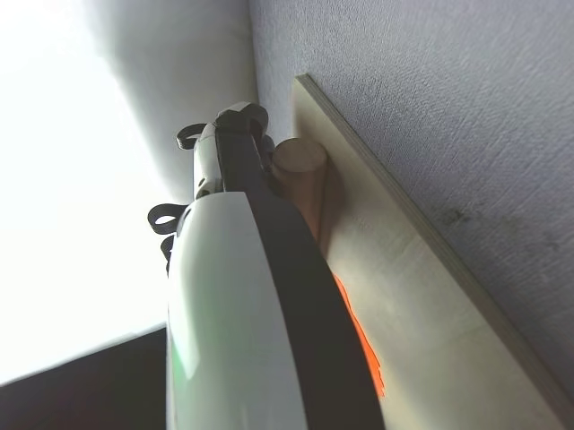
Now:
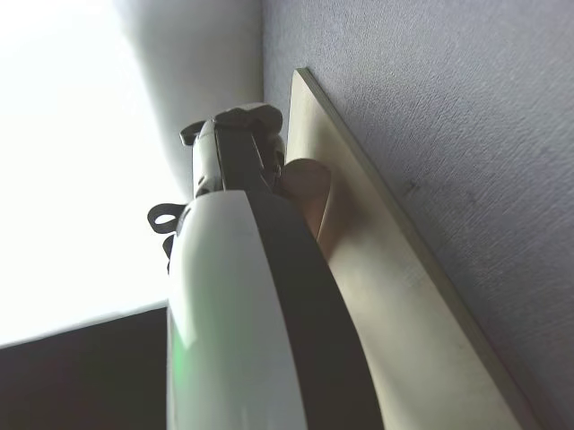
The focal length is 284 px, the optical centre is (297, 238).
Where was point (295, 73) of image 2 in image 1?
[294, 80]
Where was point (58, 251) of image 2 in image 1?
[65, 285]
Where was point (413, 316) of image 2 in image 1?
[467, 364]
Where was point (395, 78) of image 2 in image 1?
[430, 87]
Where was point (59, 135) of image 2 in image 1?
[47, 171]
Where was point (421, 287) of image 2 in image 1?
[478, 335]
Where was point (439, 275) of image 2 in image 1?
[501, 324]
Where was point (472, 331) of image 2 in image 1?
[551, 394]
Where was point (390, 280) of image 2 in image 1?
[434, 320]
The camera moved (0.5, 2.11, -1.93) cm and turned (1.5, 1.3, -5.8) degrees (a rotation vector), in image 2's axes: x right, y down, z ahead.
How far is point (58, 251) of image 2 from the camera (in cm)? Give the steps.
In image 1: (65, 285)
Lens distortion: too large to triangulate
Depth ~ 35.6 cm
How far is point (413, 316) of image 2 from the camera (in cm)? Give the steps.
In image 1: (467, 364)
Lens distortion: small
Without the rotation = (467, 364) rotated by (-1.5, -1.3, 5.8) degrees = (447, 388)
Shift in y = 388 - 316 = 72 px
Pixels from centre = 388 - 238 = 150 px
Depth = (focal length * move down - pixels from centre * move ahead) / shift = (284 * 2.11 - 150 * (-1.93)) / 72 = (599.24 - (-289.5)) / 72 = 888.74 / 72 = 12.3 cm
